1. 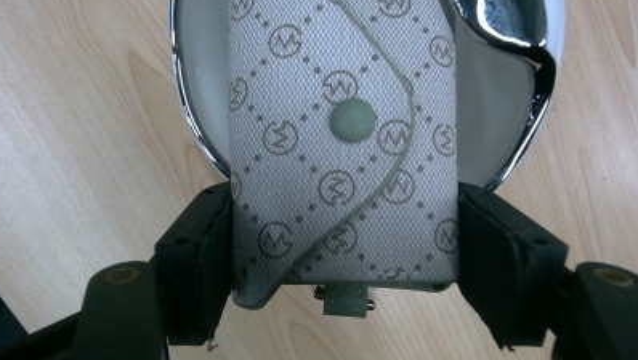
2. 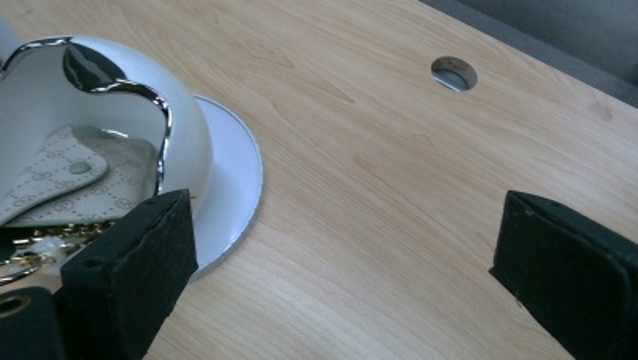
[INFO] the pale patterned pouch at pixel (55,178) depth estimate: 18.2 centimeters.
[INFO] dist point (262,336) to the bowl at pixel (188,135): 13.9 centimeters.
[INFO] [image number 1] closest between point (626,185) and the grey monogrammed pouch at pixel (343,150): The grey monogrammed pouch at pixel (343,150).
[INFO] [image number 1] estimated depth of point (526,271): 6.4 centimeters.
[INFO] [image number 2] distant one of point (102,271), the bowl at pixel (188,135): The bowl at pixel (188,135).
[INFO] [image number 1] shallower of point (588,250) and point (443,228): Point (443,228).
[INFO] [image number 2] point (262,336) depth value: 22.8 centimeters.
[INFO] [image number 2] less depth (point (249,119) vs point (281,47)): Point (249,119).
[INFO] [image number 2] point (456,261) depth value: 26.8 centimeters.
